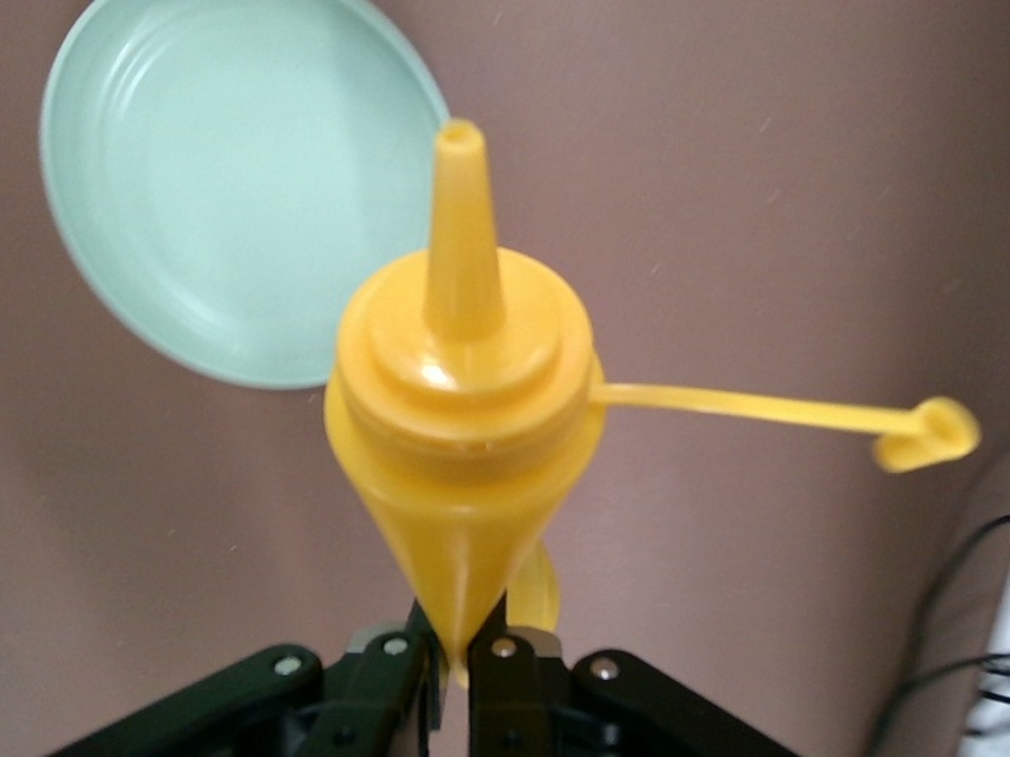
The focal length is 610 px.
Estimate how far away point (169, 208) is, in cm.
31.5
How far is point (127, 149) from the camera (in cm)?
30.2
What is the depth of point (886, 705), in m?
0.474
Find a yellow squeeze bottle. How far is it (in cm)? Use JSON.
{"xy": [464, 426], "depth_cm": 10.1}
